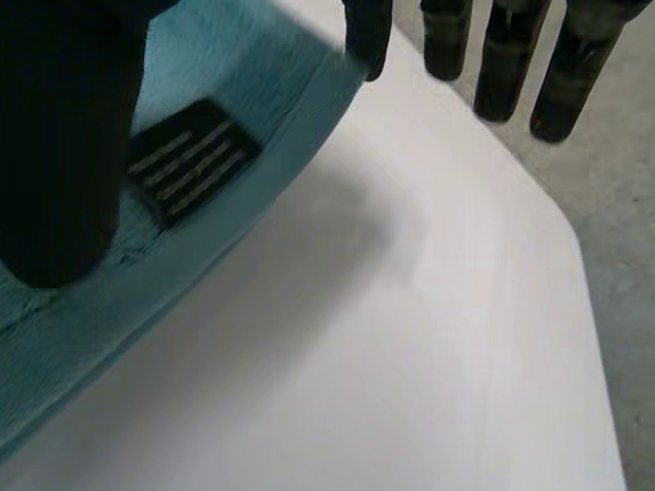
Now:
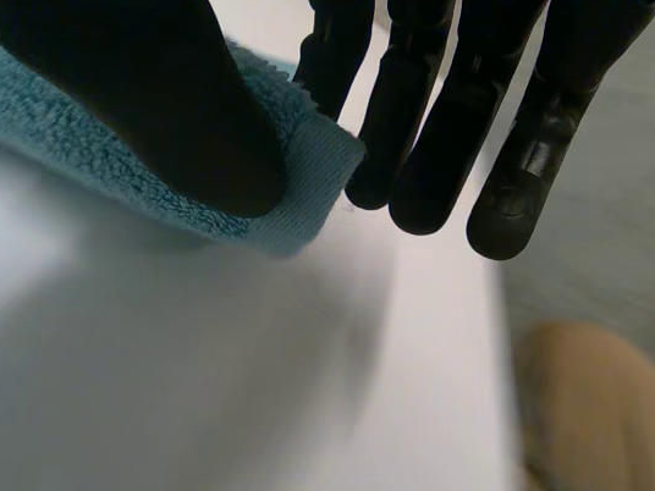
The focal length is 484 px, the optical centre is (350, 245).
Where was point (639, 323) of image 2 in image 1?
out of view
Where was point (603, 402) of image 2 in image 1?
out of view
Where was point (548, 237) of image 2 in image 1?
[613, 365]
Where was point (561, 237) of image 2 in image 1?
[629, 368]
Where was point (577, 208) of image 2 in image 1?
[654, 343]
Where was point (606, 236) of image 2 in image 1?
out of view
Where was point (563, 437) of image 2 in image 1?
out of view
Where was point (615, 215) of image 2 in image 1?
out of view
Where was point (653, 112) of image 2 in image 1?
out of view
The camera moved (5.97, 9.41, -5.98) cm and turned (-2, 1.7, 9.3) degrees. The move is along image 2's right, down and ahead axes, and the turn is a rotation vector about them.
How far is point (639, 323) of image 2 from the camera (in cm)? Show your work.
Match in image 1: out of view, so can't triangulate
Estimated depth ≈ 77.7 cm
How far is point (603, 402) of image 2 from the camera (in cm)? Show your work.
Match in image 1: out of view, so can't triangulate
Estimated depth ≈ 41.3 cm
